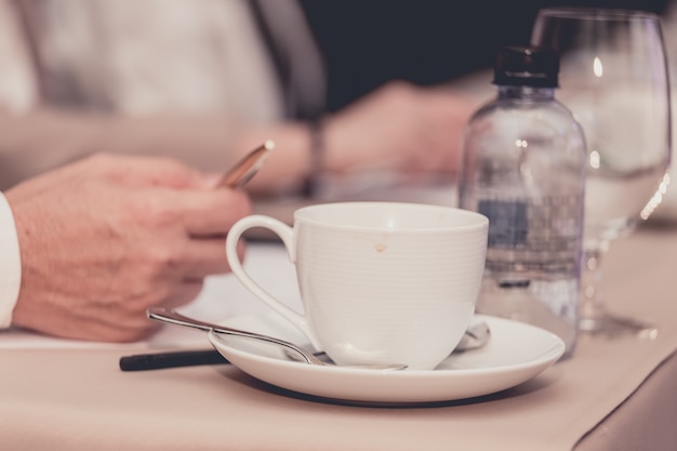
how wide the plastic water bottle at (528, 194) is? Tell me briefly.
Around 0.063 metres, I'd say.
Before the grasp: does the white coffee cup at (377, 278) fit within a 0.14 metres grip aperture?
Yes.
Whats the length of the white saucer at (407, 386)
Tell me briefly.
0.140 metres.
What's the span of the plastic water bottle at (528, 194) along its longest direction? Answer in a sentence.
It's about 0.159 metres long.
Would you say the white coffee cup at (377, 278) or the plastic water bottle at (528, 194) is farther from the camera? Answer in a sentence.
The plastic water bottle lies farther out.
How far off is the black pen on table at (171, 359) from whoever took this picture? Tell me briefly.
Estimated at 0.736 metres.
how long is the thing, the wine glass at (612, 128)
Answer in a sentence.
That's around 0.177 metres.
What distance is there between the metal spoon at (250, 335) and the plastic water bottle at (528, 194)? Tell me briefly.
0.182 metres
